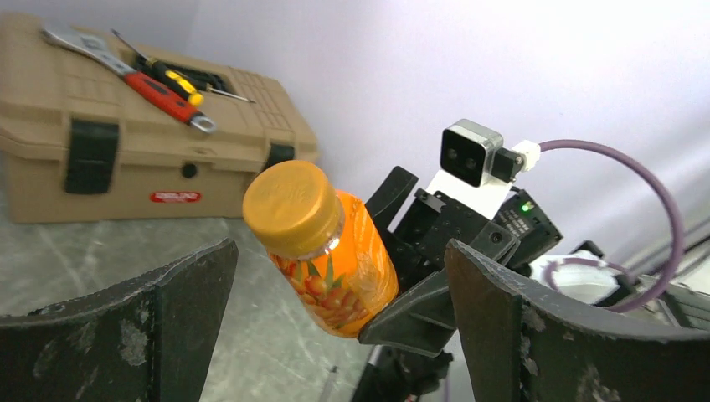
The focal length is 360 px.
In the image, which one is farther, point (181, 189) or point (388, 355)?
point (388, 355)

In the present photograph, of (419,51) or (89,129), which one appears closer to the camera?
(89,129)

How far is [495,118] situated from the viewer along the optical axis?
2.124 feet

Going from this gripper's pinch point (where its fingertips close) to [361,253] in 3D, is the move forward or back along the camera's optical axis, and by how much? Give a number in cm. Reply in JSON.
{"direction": "forward", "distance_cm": 2.4}

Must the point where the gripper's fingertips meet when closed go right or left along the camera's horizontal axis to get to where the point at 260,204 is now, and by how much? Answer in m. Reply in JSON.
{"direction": "left", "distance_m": 0.032}

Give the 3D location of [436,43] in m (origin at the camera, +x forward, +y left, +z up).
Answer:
(0.630, -0.145, 0.280)

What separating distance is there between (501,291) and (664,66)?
0.668 metres

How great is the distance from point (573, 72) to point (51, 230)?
0.834m

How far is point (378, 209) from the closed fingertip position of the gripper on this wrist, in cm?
13.7

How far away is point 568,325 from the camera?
66 millimetres

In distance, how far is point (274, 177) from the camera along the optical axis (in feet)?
0.504

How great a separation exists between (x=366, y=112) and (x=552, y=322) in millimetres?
689

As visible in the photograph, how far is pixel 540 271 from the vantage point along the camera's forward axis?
42.7cm

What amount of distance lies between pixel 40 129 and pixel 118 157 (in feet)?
0.261

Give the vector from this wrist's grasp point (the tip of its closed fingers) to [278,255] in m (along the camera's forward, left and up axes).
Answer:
(0.007, 0.027, -0.005)

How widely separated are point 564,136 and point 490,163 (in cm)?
44.9

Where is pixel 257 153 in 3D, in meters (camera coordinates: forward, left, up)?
(0.583, 0.156, 0.080)

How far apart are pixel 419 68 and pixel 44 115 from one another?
21.74 inches

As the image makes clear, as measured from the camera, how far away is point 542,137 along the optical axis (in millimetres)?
634

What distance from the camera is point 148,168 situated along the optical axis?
20.07 inches

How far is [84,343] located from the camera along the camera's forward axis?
0.217 feet

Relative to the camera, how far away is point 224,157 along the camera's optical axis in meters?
0.547

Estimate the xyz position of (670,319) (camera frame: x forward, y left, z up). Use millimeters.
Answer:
(547, -484, -178)

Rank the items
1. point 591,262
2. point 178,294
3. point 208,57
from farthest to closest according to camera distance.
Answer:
1. point 208,57
2. point 591,262
3. point 178,294

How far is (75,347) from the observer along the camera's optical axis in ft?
0.210

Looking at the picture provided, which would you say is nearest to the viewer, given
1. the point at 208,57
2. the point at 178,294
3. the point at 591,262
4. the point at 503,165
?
the point at 178,294
